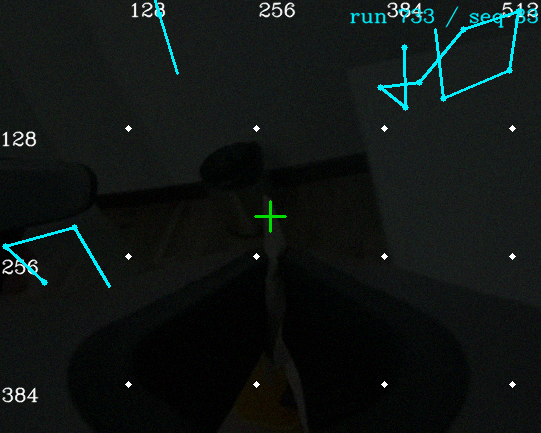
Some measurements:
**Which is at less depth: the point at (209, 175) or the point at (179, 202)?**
The point at (209, 175).

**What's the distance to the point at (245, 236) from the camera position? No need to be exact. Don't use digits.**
Four feet.

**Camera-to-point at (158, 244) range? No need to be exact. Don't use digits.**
Five feet.

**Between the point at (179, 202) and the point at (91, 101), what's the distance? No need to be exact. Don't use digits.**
Two feet.

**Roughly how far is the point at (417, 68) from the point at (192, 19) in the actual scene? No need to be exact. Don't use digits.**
Three feet.

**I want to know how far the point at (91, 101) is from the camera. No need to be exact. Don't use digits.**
Four feet.

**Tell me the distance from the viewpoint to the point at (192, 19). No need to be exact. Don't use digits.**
Three feet.

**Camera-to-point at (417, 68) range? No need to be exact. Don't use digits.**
One foot.

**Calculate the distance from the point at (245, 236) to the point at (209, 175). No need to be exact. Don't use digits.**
One foot.

